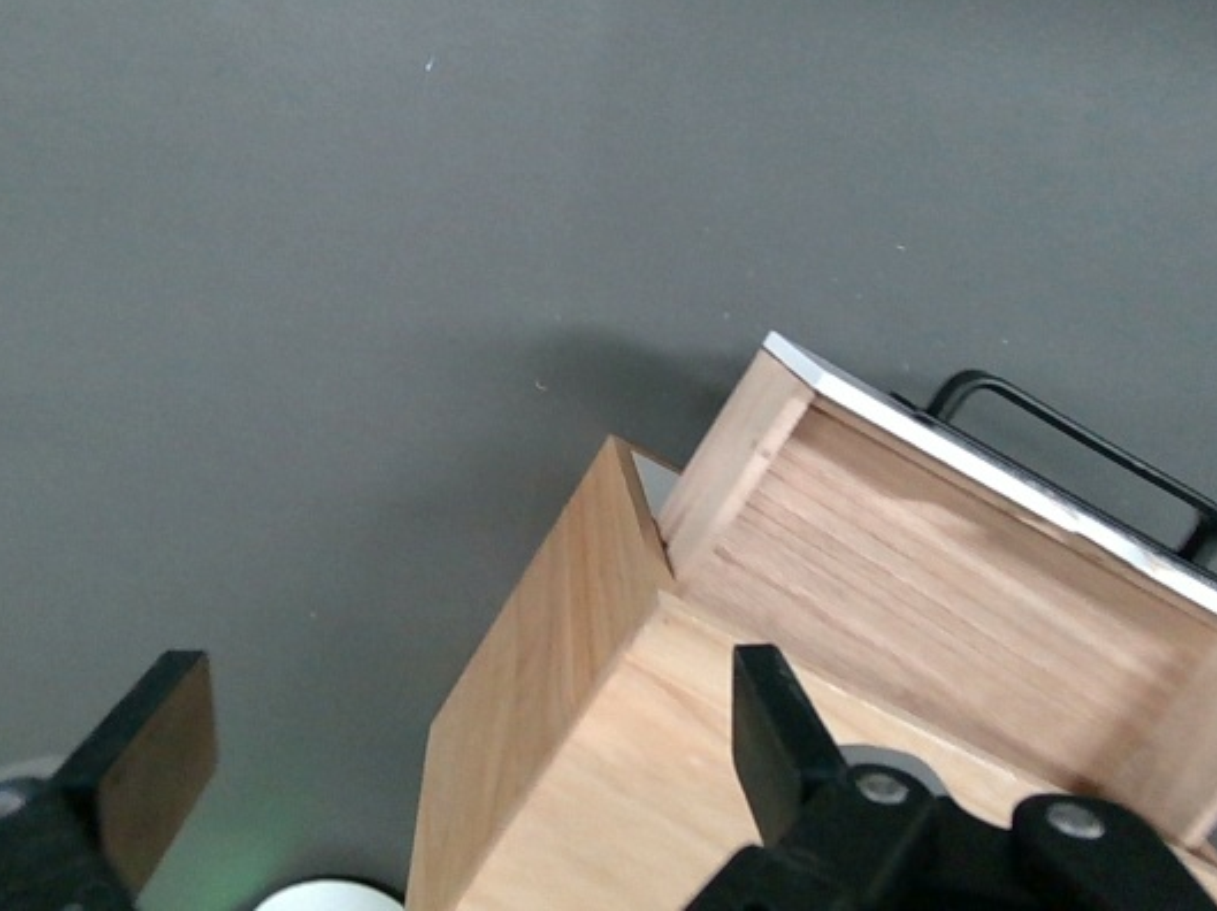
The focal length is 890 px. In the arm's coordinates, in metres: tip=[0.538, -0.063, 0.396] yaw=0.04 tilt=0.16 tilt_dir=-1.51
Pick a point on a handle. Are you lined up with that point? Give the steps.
Handle: at (967, 383)
Spot straight below the gripper: (511, 310)
Gap right in the picture: about 0.214 m
Gap up in the picture: about -0.012 m
Picture right, in the arm's axes = (cos(yaw), sin(yaw)) = (cos(0.04), sin(0.04)) = (0.999, 0.040)
Picture up, in the arm's axes = (-sin(yaw), cos(yaw)) = (-0.040, 0.999)
Move = gap right * picture right + gap up * picture up = 0.214 * (0.999, 0.040) + (-0.012) * (-0.040, 0.999) = (0.214, -0.003) m
Target = tip + move = (0.538, -0.063) + (0.214, -0.003) = (0.752, -0.066) m
Length of the move = sqrt(0.214^2 + (-0.003)^2) = 0.214 m
Lined up (within 0.02 m)? 0.214 >= 0.02, so no
